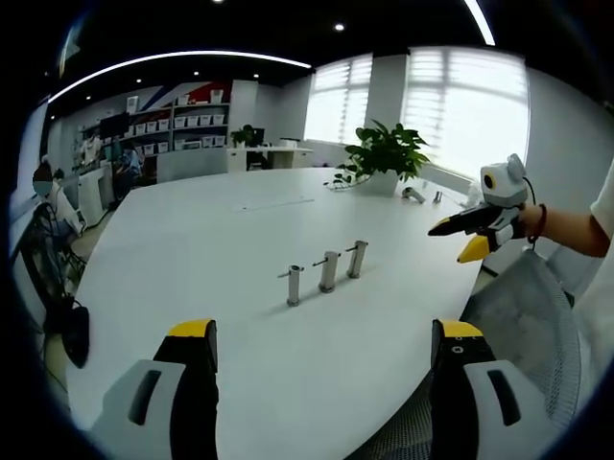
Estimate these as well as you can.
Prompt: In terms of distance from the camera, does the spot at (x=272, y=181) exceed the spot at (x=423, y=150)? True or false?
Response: false

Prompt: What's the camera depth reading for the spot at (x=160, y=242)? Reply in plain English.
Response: It's about 35.3 cm away.

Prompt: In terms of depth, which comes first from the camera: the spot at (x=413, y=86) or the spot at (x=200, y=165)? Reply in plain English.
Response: Looks like the spot at (x=200, y=165).

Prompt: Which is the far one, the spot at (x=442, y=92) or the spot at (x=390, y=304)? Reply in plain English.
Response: It's the spot at (x=442, y=92).

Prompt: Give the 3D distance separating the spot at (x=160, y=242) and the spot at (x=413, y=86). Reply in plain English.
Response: That's roughly 311.3 cm.

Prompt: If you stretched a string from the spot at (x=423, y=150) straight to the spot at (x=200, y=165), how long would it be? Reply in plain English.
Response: Estimated: 247.8 cm.

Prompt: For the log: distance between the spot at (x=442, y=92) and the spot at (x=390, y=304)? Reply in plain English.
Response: The distance is about 280.2 cm.

